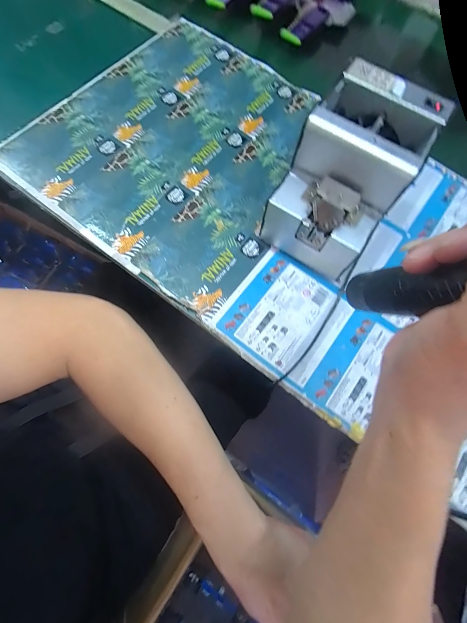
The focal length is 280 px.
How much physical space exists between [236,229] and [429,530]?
0.373 m

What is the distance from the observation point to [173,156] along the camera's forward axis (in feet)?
1.502

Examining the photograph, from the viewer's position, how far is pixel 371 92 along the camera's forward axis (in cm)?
31.3

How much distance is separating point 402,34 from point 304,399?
0.981 m

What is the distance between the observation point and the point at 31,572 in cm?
26.7

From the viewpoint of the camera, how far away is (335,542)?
0.611 ft

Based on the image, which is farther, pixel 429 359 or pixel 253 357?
pixel 253 357

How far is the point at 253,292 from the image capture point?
386mm

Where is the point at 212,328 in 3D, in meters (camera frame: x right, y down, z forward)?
(-0.027, 0.022, 0.364)

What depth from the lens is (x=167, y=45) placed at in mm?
542

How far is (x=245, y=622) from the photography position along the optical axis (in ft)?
1.141

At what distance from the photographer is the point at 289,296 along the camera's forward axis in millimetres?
387

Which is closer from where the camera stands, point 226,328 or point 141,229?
point 226,328

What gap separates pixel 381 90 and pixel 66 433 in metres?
0.586

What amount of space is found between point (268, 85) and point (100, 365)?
559 millimetres

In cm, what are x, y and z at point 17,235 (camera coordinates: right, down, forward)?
(-71.2, -25.0, 94.3)

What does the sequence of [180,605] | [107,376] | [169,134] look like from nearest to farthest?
[107,376]
[180,605]
[169,134]

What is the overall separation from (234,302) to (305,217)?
0.137 m

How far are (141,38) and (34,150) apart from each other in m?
0.306

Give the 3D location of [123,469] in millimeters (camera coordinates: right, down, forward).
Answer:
(-158, 228, 405)

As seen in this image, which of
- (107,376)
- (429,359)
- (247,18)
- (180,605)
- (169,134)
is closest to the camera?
(429,359)

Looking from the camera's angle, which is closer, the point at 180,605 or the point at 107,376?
the point at 107,376

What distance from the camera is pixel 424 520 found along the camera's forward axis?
0.464ft
